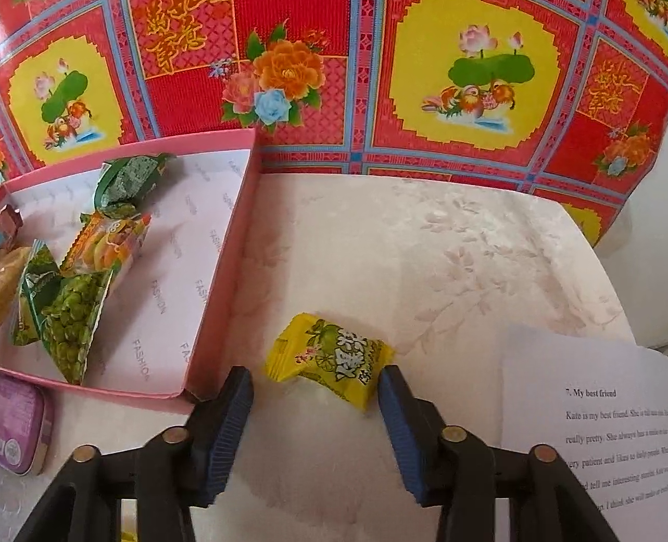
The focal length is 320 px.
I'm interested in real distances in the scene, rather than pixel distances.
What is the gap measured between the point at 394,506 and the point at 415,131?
0.211 meters

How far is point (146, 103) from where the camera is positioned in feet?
0.548

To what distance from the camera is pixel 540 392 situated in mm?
112

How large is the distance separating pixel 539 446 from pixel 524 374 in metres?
0.064

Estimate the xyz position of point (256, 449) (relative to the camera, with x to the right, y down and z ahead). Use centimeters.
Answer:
(-2.9, 6.7, 10.5)

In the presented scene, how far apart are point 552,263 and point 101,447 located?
0.261 metres

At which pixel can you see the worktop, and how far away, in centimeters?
(420, 264), 16.3 centimeters

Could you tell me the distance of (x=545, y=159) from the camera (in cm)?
20.4

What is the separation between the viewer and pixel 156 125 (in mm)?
182

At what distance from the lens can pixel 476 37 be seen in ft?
0.455

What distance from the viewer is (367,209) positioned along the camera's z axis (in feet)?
0.623

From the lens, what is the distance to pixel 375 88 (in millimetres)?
174

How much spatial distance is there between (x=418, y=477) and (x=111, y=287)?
0.489ft

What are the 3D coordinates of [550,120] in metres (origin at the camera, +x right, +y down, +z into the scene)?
(0.158, -0.111, 0.175)

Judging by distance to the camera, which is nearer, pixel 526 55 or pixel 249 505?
pixel 249 505

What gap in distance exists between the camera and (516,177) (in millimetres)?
222

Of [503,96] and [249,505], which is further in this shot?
[503,96]

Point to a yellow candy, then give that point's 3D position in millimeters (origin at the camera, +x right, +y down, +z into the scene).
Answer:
(329, 358), at (-1, 32, 115)

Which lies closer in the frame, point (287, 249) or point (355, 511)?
point (355, 511)
